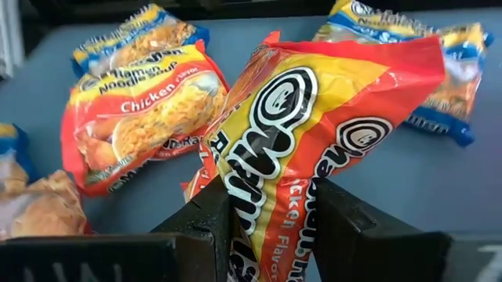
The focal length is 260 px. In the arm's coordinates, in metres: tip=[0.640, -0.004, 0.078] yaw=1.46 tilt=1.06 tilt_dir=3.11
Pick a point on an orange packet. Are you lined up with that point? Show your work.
Orange packet: pixel (314, 117)
Spot straight below the gripper: (271, 183)
Error right in the picture ≈ 0.015 m
Error up in the picture ≈ -0.005 m (measured in the arm's xy plane; from this camera angle, the point appears above the landing spot)
Picture right, in the arm's axes = (cos(yaw), sin(yaw)) = (cos(1.46), sin(1.46)) = (0.111, 0.994)
Picture up, in the arm's axes = (-sin(yaw), cos(yaw)) = (-0.994, 0.111)
Move = error right × picture right + error up × picture up = 0.015 × (0.111, 0.994) + (-0.005) × (-0.994, 0.111) = (0.007, 0.014) m
Target = tip + move = (0.640, -0.004) + (0.007, 0.014) = (0.647, 0.010) m
Distance to move = √(0.007² + 0.014²) = 0.016 m
Lined up (within 0.02 m)? 0.016 < 0.02, so yes
